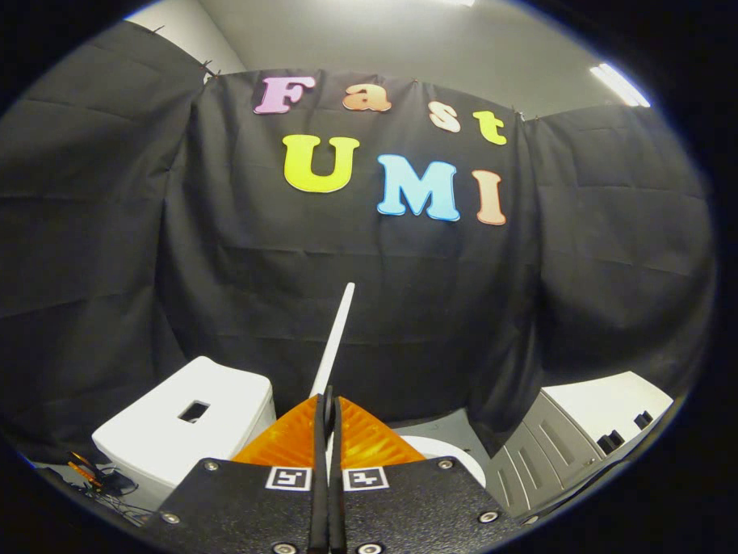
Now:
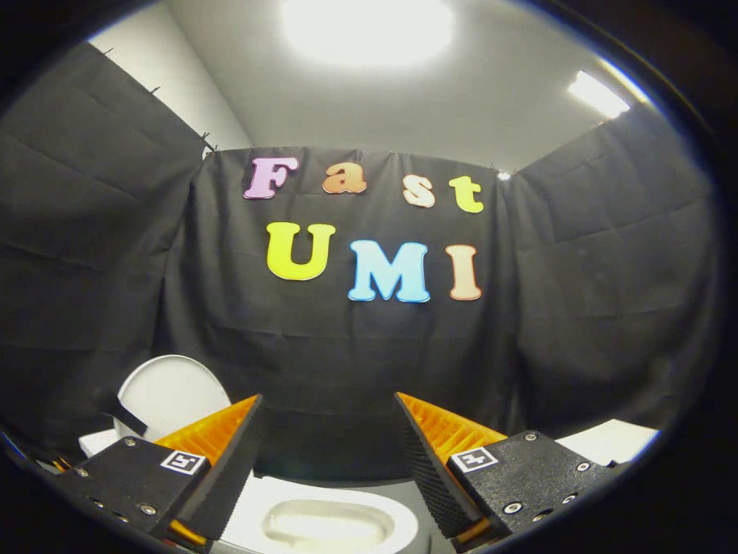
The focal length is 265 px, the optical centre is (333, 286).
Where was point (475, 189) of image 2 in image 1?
[499, 124]
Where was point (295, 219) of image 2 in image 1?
[315, 132]
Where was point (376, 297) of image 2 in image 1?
[406, 212]
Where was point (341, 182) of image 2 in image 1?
[363, 101]
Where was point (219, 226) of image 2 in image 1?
[227, 141]
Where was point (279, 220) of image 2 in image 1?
[297, 133]
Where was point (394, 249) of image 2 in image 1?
[423, 166]
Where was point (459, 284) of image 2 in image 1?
[485, 208]
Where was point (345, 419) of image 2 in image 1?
[373, 344]
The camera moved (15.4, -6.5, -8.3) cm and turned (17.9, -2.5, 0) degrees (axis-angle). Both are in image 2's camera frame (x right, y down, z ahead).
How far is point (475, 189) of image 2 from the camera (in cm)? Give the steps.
Same point in image 1: (499, 124)
Lens distortion: too large to triangulate
Depth: about 137.3 cm
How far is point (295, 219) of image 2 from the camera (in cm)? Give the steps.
Same point in image 1: (315, 132)
Lens distortion: too large to triangulate
Depth: about 129.5 cm
